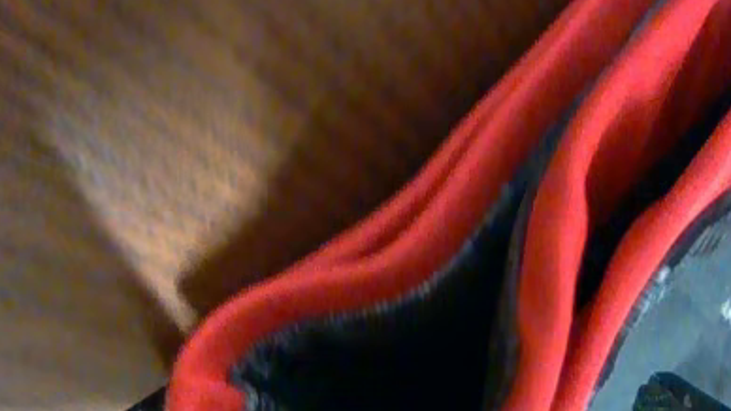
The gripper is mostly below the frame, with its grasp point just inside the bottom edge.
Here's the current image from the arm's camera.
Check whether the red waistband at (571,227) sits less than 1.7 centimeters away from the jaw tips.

No.

